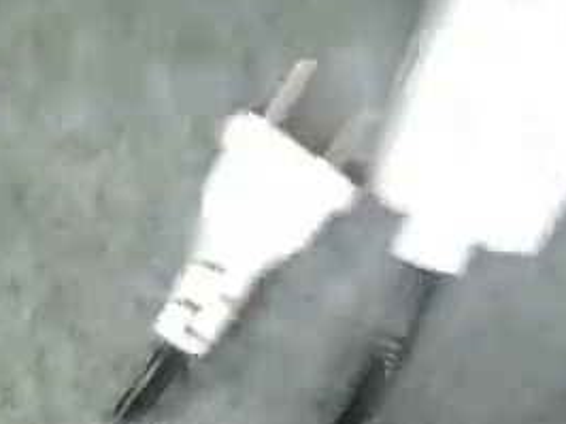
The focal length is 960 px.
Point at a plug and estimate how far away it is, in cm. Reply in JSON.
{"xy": [258, 201], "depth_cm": 16.5}
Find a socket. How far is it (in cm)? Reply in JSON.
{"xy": [515, 84], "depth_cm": 15.3}
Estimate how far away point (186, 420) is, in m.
0.178
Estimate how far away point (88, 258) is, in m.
0.169
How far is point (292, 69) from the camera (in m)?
0.165
